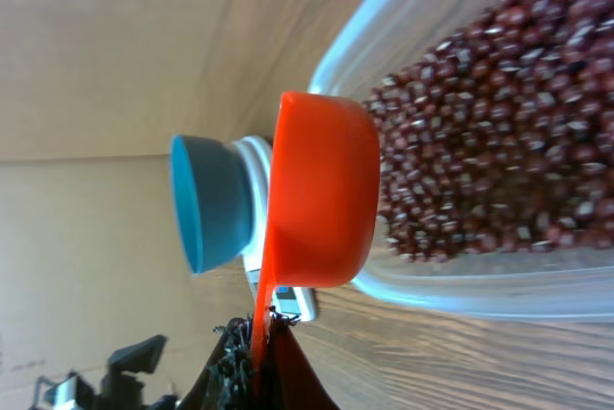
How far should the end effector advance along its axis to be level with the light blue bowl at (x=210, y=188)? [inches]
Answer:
10.5
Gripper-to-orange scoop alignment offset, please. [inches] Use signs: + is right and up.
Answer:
[+0.6, +1.6]
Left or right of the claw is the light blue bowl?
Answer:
left
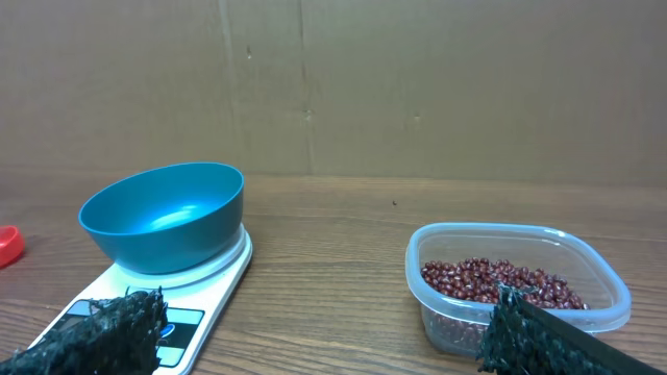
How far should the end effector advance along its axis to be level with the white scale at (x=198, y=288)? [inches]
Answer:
7.7
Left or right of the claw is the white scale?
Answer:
left
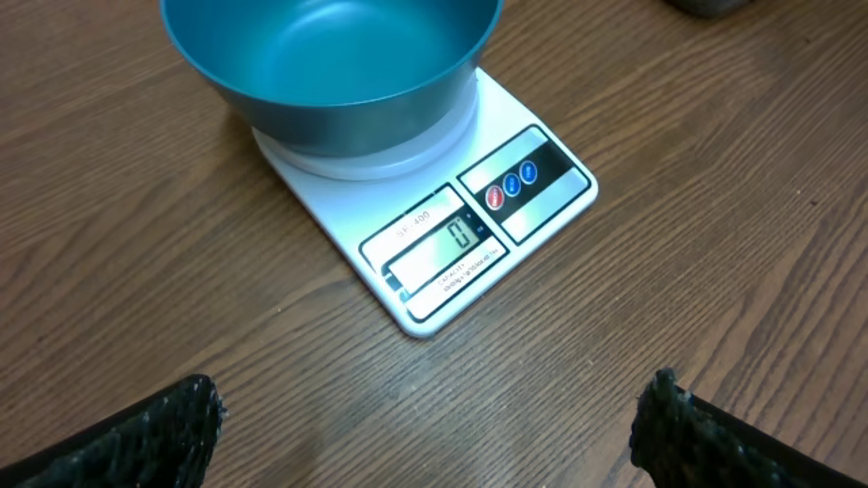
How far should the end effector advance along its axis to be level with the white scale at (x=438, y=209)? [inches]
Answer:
6.6
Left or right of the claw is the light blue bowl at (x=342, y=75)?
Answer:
left
